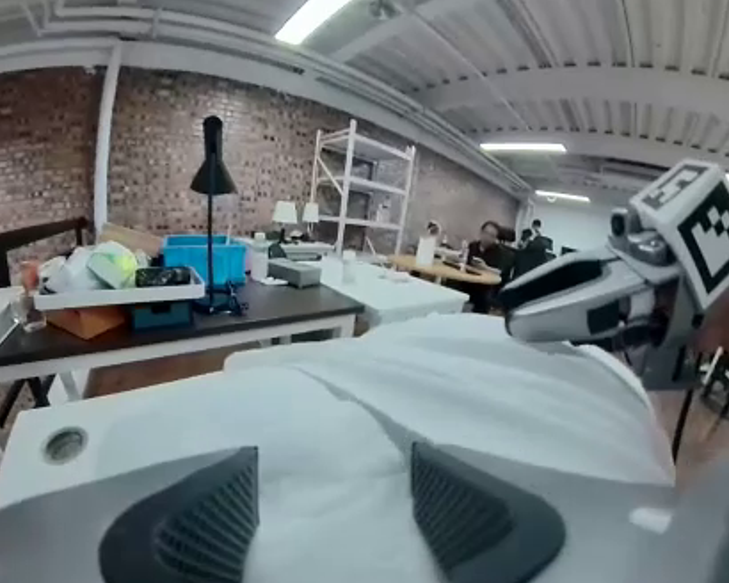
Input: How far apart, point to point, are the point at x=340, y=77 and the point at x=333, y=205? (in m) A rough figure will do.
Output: 1.4
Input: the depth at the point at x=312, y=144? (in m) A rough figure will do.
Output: 2.9
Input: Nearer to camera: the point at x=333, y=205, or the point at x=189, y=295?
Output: point at x=189, y=295
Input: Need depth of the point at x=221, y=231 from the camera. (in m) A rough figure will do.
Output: 2.5
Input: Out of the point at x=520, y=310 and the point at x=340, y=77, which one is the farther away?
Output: point at x=340, y=77
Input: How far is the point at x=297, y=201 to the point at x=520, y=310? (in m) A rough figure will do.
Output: 3.1
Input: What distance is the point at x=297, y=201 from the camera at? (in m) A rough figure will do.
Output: 2.9
